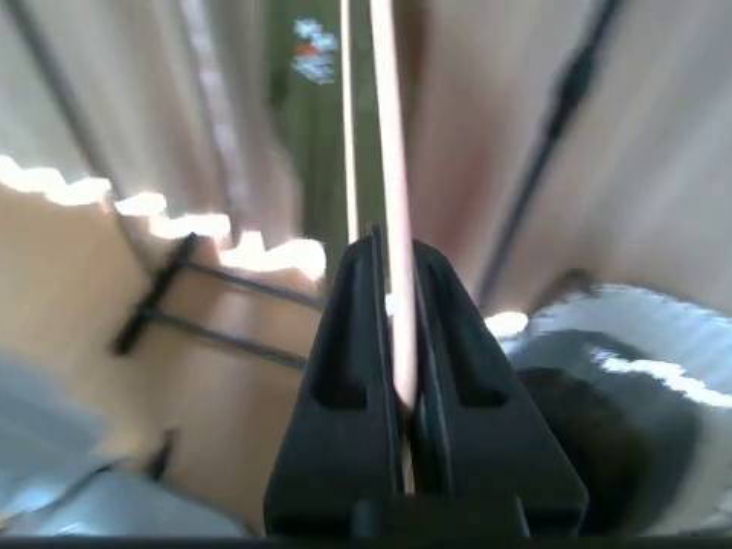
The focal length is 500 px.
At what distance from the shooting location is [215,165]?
1048 millimetres

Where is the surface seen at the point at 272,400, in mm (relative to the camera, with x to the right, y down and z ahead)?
(-215, 287, 1111)

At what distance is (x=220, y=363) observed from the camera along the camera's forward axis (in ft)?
3.78

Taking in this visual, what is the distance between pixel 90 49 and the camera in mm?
882

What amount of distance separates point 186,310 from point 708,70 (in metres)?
1.12

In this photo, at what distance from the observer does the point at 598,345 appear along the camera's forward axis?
36.49 inches

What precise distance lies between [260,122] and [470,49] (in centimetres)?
43.4

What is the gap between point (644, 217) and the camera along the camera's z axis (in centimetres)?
83.2

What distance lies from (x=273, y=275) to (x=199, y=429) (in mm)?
415

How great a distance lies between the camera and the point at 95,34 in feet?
2.81

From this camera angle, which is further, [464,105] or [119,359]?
[119,359]

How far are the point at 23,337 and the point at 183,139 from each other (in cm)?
64.9

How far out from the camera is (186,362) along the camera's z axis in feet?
3.79

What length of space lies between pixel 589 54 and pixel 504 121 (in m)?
0.31

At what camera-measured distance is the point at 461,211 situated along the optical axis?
968 millimetres

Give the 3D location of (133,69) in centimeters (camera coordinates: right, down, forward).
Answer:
(-44.8, -39.4, 92.7)

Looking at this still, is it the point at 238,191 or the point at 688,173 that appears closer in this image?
the point at 688,173

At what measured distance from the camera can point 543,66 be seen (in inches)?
26.73

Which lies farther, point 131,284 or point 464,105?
point 131,284

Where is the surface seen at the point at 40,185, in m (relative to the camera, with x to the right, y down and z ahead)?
(-0.955, -0.261, 1.402)

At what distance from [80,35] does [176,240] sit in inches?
21.37
